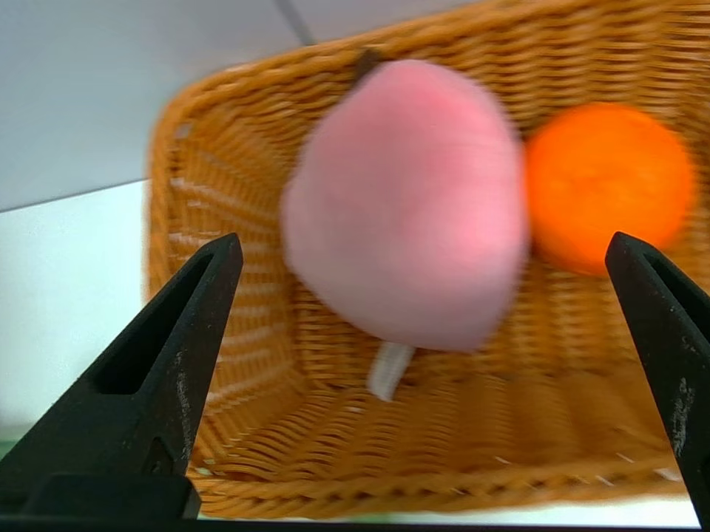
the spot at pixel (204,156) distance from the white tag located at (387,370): 15.0 cm
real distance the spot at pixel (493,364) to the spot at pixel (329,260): 11.4 cm
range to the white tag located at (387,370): 26.2 cm
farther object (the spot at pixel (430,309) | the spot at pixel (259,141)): the spot at pixel (259,141)
